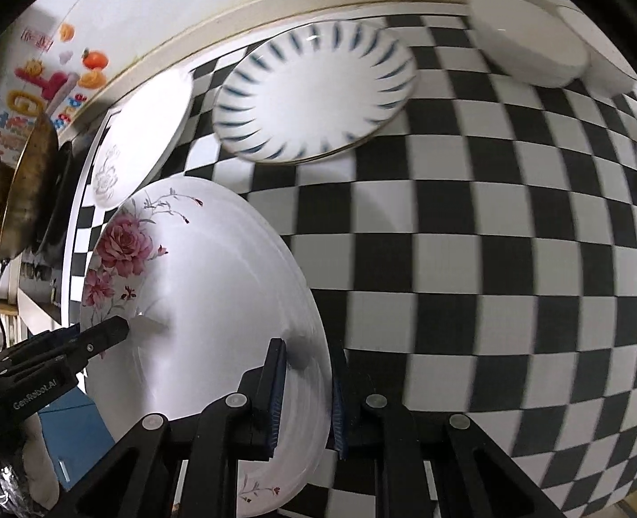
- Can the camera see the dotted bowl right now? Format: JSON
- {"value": false}
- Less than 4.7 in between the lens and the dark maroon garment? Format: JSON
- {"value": null}
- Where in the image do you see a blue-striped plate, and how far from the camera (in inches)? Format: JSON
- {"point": [314, 90], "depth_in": 8.5}
